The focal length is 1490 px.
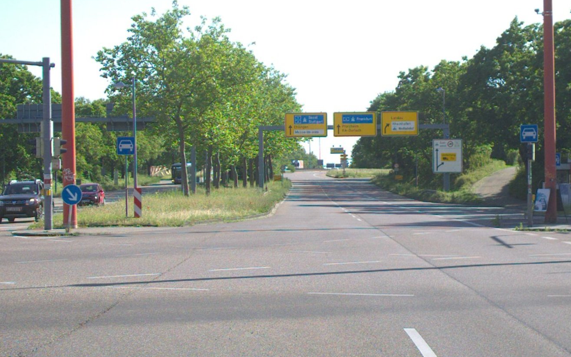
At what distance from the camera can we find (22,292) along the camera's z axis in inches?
796

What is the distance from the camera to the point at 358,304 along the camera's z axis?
18753 mm

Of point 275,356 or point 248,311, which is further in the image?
point 248,311

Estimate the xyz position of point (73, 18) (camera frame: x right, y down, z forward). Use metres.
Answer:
(-6.83, -5.11, 47.96)

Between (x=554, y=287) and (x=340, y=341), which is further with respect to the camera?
(x=554, y=287)

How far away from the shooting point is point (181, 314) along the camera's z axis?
17.2m

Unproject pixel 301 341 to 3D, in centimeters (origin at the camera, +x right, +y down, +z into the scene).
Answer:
(16, 157, 1437)

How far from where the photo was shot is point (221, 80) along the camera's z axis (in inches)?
3152

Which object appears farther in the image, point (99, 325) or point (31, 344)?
point (99, 325)

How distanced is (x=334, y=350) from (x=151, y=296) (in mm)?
6220

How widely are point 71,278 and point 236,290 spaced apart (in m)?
3.65

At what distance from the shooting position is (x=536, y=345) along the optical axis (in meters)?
14.2

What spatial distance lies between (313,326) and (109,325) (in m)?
2.21

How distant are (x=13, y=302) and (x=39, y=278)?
463 cm

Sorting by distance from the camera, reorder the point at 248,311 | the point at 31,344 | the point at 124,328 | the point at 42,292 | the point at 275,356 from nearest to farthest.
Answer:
the point at 275,356 < the point at 31,344 < the point at 124,328 < the point at 248,311 < the point at 42,292

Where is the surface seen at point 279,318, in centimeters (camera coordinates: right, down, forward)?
(-7, 156, 1666)

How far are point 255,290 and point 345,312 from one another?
11.0 feet

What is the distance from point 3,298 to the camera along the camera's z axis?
19.4 meters

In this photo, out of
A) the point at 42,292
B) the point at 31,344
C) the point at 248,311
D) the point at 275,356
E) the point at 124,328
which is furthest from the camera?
the point at 42,292

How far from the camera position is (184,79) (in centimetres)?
7925

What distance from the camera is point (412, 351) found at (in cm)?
1361

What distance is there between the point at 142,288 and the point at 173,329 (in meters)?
5.83

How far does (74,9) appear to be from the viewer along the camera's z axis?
157ft
